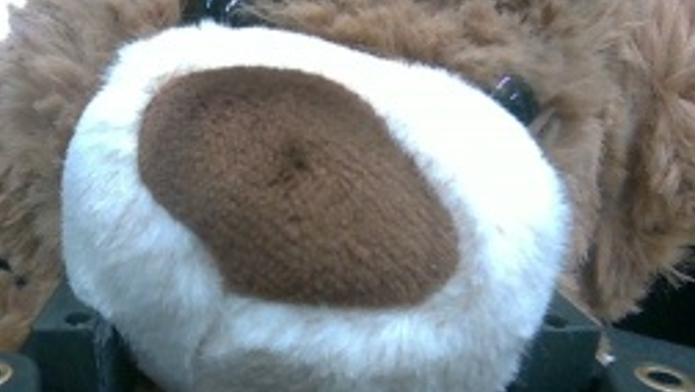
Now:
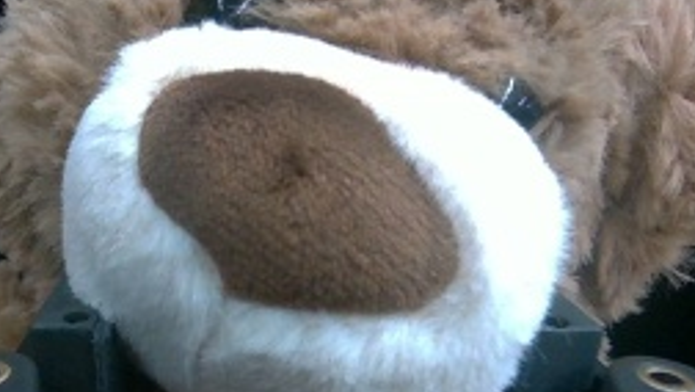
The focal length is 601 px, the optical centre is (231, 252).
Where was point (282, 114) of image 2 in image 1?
moved
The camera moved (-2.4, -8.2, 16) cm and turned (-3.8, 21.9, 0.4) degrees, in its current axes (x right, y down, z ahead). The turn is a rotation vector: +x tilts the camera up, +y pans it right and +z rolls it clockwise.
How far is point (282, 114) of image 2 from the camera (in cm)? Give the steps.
Same point in image 1: it moved, so can't triangulate
Estimated depth ≈ 7.5 cm
